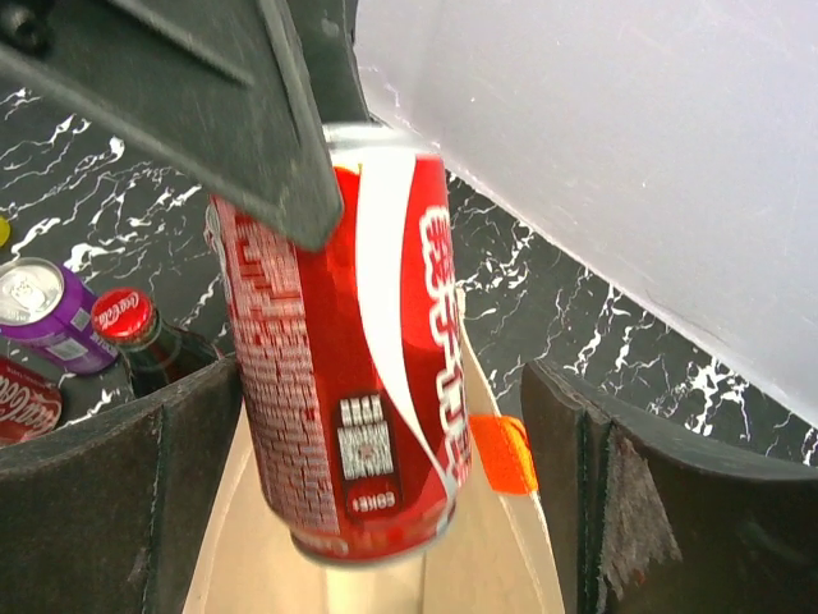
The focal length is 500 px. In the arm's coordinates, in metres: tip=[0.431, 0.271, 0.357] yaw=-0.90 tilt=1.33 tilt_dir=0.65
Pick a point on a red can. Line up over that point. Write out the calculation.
Red can: pixel (364, 346)
Spot straight below the gripper: (382, 368)
Gap right in the image ~ -0.007 m
Gap up in the image ~ -0.005 m (measured parallel to the ground, though from here the point appears above the landing spot)
Image right, in the arm's axes = (cos(yaw), sin(yaw)) = (cos(-0.90), sin(-0.90)) = (0.622, -0.783)
Image up, in the arm's axes = (-sin(yaw), cos(yaw)) = (0.783, 0.622)
Move = gap right * image right + gap up * image up = -0.007 * (0.622, -0.783) + (-0.005) * (0.783, 0.622) = (-0.008, 0.002) m
Target = tip + move = (0.431, 0.271) + (-0.008, 0.002) = (0.423, 0.273) m
Length of the move = sqrt((-0.008)**2 + 0.002**2) = 0.008 m
Lined up already (within 0.02 m)? 0.008 < 0.02, so yes
